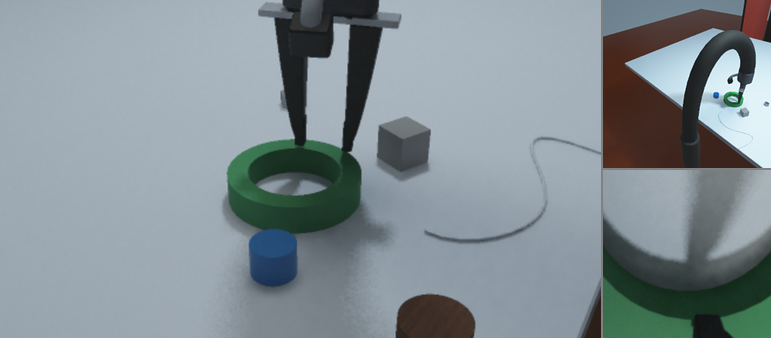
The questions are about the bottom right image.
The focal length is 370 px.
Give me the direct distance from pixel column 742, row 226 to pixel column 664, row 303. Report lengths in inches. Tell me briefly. The distance of pixel column 742, row 226 from pixel column 664, row 303 is about 1.6 in.
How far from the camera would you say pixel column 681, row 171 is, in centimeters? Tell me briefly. Looking through the camera, pixel column 681, row 171 is about 13.4 cm away.
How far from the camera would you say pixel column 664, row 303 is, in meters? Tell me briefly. Measured from the camera, pixel column 664, row 303 is 0.135 m away.
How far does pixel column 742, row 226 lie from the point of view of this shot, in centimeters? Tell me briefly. Pixel column 742, row 226 is at a depth of 14.4 cm.
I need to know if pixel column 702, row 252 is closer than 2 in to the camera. No.
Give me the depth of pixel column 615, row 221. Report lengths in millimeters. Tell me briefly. The distance between the lens and pixel column 615, row 221 is 137 mm.
